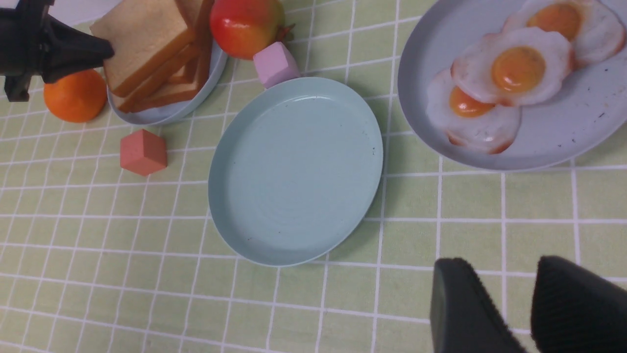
The distance from the camera to pixel column 606, row 221 comes out to 31.4 cm.
Judging by eye, pixel column 534, row 255 is 32.8 cm from the camera.
In this image, the depth of pixel column 311, row 135 is roughly 44.5 cm.
Pixel column 145, row 29 lies at roughly 49.5 cm from the camera.
